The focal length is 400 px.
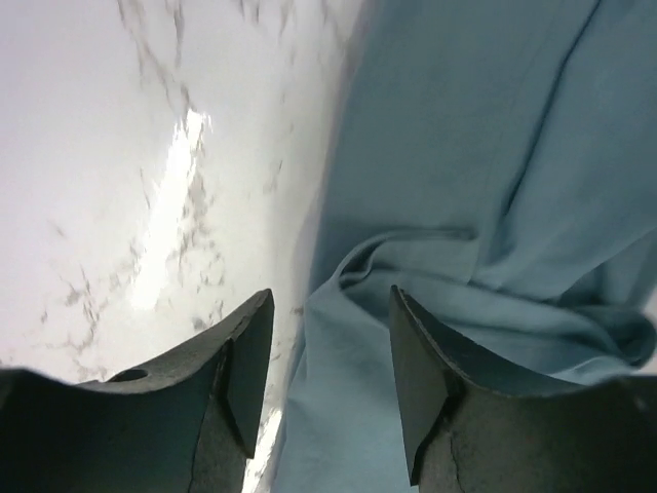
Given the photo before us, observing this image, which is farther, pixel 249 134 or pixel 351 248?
pixel 351 248

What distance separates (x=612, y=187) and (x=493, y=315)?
0.103 metres

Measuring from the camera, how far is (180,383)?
0.214 feet

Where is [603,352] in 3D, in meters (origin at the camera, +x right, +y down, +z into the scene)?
(0.164, 0.064, 0.243)

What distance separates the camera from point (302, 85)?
0.208 m

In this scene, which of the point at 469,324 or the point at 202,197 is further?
the point at 469,324

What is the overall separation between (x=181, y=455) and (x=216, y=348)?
1.15 inches

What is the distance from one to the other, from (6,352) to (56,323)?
0.118ft

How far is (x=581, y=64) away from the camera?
216 mm

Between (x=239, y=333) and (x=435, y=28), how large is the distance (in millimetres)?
188

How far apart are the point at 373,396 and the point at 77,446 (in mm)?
236

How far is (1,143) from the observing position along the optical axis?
196 mm

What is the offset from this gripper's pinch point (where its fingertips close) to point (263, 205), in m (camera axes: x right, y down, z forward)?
(-0.038, -0.042, 0.077)

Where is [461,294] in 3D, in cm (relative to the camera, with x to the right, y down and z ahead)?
(7.8, 2.8, 24.8)

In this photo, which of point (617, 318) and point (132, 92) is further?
point (617, 318)

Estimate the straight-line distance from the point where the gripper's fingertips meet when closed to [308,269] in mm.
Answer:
97

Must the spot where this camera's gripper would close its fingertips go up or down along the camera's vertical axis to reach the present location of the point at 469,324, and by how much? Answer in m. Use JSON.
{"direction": "down", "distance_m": 0.029}

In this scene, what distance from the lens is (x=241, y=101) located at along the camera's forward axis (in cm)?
20.6

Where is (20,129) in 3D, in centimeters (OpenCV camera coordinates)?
(-15.4, -5.8, 19.5)

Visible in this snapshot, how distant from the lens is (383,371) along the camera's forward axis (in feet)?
0.829

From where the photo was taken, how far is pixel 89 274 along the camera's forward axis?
0.740 ft

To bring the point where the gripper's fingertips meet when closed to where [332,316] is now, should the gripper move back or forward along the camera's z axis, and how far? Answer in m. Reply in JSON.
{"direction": "forward", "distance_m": 0.079}

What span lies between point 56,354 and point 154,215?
0.358ft

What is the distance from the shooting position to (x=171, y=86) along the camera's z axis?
19.9cm

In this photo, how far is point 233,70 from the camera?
0.200 metres

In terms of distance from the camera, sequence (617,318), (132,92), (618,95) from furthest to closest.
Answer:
(617,318), (618,95), (132,92)

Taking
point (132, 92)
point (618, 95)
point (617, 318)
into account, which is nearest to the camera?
point (132, 92)
